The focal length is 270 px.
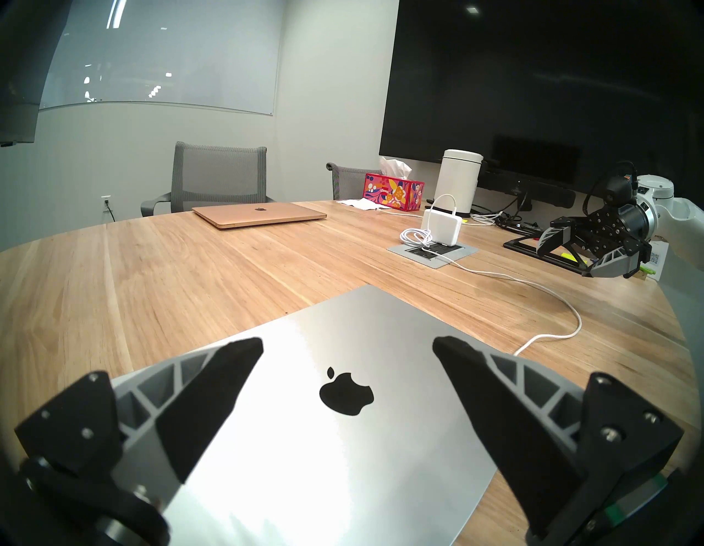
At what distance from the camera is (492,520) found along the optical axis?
0.420 ft

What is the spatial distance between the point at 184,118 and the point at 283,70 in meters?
0.938

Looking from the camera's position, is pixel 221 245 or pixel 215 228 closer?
pixel 221 245

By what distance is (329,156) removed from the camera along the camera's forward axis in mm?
1948

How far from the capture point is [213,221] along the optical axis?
563 millimetres

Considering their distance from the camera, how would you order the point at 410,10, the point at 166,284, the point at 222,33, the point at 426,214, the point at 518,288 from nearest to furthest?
1. the point at 166,284
2. the point at 518,288
3. the point at 426,214
4. the point at 410,10
5. the point at 222,33

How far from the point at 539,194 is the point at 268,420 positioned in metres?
1.259

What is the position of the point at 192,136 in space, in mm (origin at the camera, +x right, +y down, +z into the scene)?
(-1250, -1067, 1935)

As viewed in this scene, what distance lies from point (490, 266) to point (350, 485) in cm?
53.5

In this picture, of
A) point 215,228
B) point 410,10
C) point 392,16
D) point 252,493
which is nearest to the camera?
point 252,493

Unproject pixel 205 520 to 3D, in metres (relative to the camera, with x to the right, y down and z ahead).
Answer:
(-0.071, 0.122, 0.103)

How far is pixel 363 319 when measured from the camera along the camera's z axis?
0.944ft

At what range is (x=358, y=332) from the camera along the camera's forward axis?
0.265m

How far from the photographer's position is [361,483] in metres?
0.137

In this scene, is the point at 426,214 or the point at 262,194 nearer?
the point at 426,214

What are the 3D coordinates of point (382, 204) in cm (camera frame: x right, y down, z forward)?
(13.5, -27.8, 110.2)

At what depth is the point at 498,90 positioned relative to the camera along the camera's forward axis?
3.286 feet

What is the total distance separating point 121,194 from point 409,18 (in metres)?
2.198

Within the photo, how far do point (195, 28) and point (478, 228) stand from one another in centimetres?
241.4

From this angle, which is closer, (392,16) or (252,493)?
(252,493)

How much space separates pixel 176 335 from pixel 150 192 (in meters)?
2.235

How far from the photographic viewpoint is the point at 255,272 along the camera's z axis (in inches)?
15.56

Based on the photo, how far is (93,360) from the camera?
19.5cm
